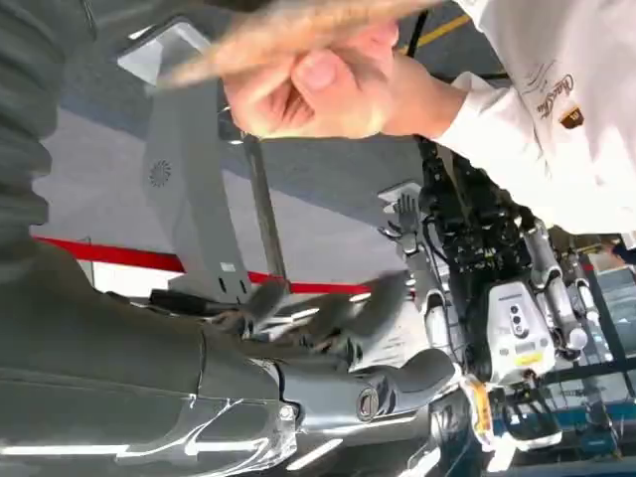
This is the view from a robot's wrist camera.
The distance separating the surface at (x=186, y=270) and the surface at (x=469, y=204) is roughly 4.2 feet.
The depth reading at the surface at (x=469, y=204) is 6.3 feet.
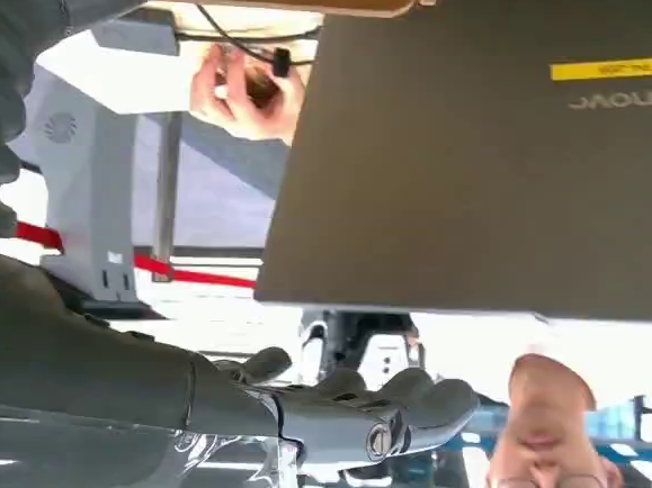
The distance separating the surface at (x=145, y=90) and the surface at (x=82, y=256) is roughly 2.9 feet.
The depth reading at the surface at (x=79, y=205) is 4.3 feet.
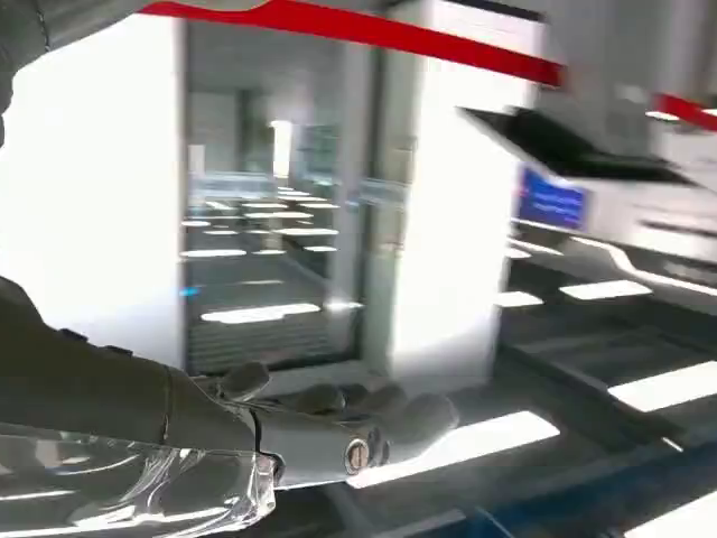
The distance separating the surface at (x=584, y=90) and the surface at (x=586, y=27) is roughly 0.4 feet.
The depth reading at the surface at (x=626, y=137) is 3.3 feet.
